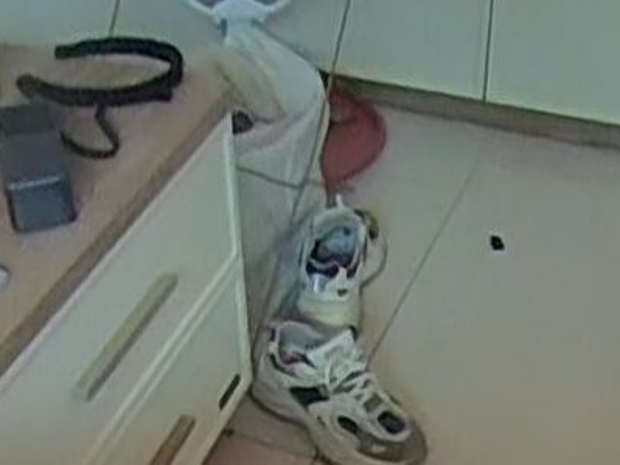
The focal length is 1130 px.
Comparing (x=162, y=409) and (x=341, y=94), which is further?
(x=341, y=94)

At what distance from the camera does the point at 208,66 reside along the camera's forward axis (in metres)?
1.539

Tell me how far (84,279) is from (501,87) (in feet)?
3.226

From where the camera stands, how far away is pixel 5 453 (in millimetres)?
907

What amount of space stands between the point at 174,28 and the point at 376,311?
0.502 meters

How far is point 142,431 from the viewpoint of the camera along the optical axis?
1103 millimetres

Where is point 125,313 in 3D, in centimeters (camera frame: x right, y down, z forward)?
(-16.8, 7.3, 102.8)

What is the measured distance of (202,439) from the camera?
48.16 inches

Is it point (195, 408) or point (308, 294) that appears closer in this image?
point (195, 408)

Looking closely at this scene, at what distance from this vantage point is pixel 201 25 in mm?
1624

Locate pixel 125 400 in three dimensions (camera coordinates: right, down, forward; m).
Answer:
(-0.174, 0.157, 1.062)

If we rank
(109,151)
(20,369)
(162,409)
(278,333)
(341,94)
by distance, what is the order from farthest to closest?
(341,94), (278,333), (162,409), (109,151), (20,369)

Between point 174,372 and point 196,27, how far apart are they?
64.5 cm

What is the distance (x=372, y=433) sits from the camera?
1.279 metres

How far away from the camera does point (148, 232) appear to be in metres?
1.022

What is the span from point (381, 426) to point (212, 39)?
64.5 cm

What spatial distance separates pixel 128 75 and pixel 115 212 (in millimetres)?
197

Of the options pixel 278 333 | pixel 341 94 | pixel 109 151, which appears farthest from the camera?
pixel 341 94

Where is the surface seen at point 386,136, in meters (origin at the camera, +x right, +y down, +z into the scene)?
(0.124, -0.157, 1.852)

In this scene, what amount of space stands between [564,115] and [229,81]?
0.507m

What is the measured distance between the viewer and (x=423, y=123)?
1.803 meters

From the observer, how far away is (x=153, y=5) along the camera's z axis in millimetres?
1581

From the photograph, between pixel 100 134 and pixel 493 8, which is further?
pixel 493 8
